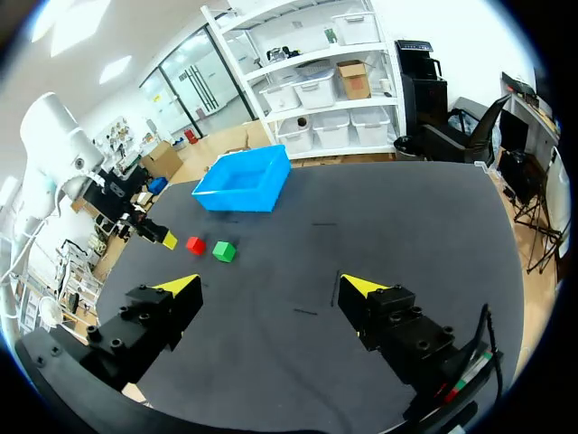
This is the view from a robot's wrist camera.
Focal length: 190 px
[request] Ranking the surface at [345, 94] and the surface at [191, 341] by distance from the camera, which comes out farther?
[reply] surface at [345, 94]
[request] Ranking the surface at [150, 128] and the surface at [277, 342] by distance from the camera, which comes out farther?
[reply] surface at [150, 128]
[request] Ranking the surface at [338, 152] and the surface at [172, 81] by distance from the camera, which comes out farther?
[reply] surface at [172, 81]
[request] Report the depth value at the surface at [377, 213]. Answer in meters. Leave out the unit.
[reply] 0.31
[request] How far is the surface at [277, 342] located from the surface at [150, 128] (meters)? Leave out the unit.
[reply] 5.10
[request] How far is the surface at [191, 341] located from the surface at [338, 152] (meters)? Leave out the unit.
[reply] 1.55
